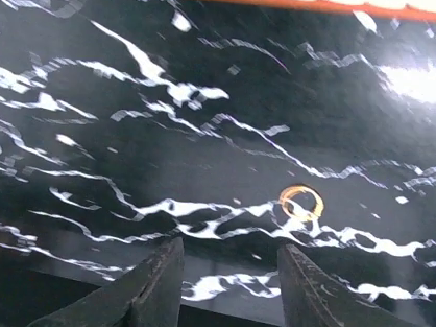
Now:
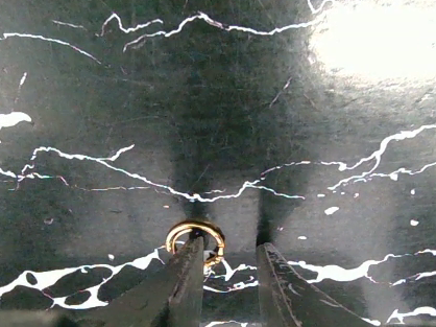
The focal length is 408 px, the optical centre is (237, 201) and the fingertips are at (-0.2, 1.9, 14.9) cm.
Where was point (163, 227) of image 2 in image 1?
[282, 186]
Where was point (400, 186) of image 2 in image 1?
out of view
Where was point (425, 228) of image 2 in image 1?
out of view
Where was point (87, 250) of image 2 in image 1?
[221, 192]
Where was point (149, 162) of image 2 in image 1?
[292, 141]
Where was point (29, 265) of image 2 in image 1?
[174, 195]
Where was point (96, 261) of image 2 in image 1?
[224, 202]
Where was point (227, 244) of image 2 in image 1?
[323, 209]
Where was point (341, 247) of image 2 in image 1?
[400, 228]
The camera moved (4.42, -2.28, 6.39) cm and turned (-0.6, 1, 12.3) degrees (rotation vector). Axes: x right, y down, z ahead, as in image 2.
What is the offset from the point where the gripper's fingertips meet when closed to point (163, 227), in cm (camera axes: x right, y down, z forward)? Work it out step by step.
Match in image 1: (282, 186)
Lens distortion: small
Corrected for the turn = (282, 186) rotated by (0.6, -1, -12.3) degrees = (270, 173)
Parallax in x = 270 - 163 = 107 px
Pixels from centre = 270 - 237 = 33 px
Depth = (focal length * move right - pixels from centre * move ahead) / parallax = (408 * 4.42 - 33 * 6.39) / 107 = (1803.36 - 210.87) / 107 = 1592.49 / 107 = 14.9 cm
Right of the camera = (x - centre x) * depth / focal length = (163 - 237) * 14.9 / 408 = -2.7 cm
Down from the camera = (y - centre y) * depth / focal length = (227 - 201) * 14.9 / 408 = 0.9 cm
From the fingertips = (right, down, depth) - fingertips = (-2.7, 0.9, 14.9) - (-0.2, 1.9, 14.9) = (-2.5, -1.0, 0.0) cm
Would closing now pinch that exact spot? maybe
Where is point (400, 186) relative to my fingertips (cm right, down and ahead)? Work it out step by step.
Match in image 1: out of view, so can't triangulate
Depth: about 13.3 cm
Right of the camera = (x - centre x) * depth / focal length = (400 - 237) * 13.3 / 408 = 5.3 cm
Down from the camera = (y - centre y) * depth / focal length = (186 - 201) * 13.3 / 408 = -0.5 cm
From the fingertips = (right, down, depth) - fingertips = (5.3, -0.5, 13.3) - (-0.2, 1.9, 14.9) = (5.5, -2.4, -1.6) cm
Would closing now pinch that exact spot? no
